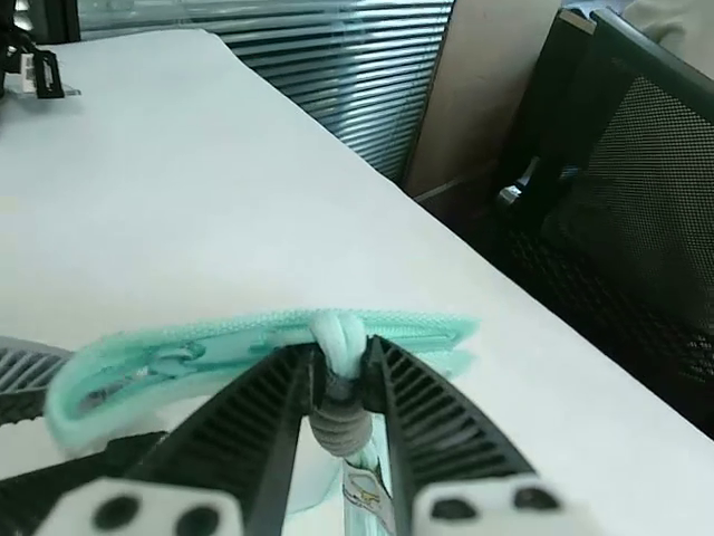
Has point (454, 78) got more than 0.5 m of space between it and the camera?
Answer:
Yep.
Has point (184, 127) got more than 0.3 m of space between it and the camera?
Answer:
Yep.
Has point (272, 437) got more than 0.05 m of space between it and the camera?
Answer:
Yep.
